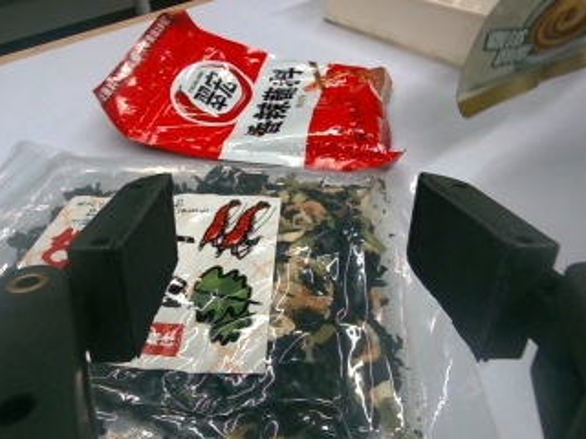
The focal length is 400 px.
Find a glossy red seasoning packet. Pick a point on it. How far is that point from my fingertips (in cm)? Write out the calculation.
Where the fingertips would meet: pixel (286, 202), depth ≈ 10.8 cm
Glossy red seasoning packet: pixel (200, 96), depth ≈ 31.6 cm
Forward = object depth - fingertip depth = 31.6 - 10.8 = 20.8 cm
Right of the fingertips ≈ -5.9 cm
Down from the fingertips ≈ -9.4 cm
Distance = √(forward² + right² + down²) = √(20.8² + (-5.9)² + (-9.4)²) = 23.6 cm
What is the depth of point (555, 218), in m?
0.238
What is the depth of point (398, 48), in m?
0.410
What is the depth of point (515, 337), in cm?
8.1
